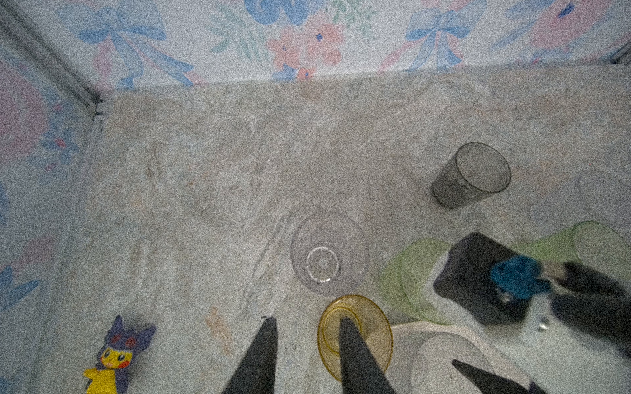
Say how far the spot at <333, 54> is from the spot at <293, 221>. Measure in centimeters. 33.2
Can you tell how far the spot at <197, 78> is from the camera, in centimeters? 44.7
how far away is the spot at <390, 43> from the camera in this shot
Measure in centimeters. 44.4
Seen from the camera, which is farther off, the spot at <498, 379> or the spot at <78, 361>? spot at <78, 361>
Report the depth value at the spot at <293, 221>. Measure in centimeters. 33.9
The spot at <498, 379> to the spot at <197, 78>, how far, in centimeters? 57.5
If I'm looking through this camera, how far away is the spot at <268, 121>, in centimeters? 40.7
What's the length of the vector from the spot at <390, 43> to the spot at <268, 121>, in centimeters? 29.0
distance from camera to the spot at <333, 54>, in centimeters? 44.6
